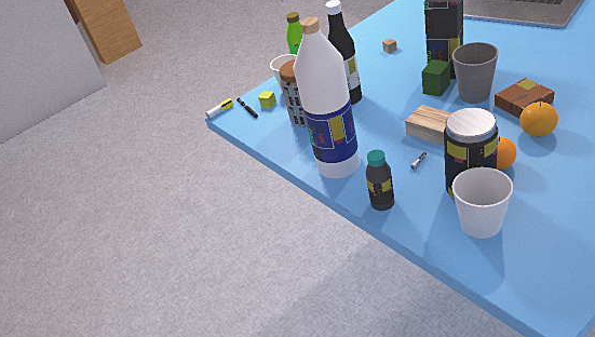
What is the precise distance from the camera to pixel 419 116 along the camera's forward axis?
43.37 inches

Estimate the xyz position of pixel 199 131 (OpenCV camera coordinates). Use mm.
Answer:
(-518, -196, 2861)

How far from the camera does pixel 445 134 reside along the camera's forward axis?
2.923 feet

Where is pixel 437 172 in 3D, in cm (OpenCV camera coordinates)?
(26.3, 0.7, 101.7)

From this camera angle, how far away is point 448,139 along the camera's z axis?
880 millimetres

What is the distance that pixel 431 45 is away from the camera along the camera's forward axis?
119.7 centimetres

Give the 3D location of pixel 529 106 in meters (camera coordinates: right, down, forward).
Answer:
(0.431, -0.115, 1.017)

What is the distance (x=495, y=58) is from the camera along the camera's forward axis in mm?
1080

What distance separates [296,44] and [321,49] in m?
0.422

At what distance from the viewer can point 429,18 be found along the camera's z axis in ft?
3.797

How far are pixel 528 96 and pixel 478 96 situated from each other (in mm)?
96

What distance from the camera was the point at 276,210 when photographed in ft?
7.499

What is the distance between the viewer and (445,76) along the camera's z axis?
1.183 meters

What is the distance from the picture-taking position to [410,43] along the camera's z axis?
1.387 m
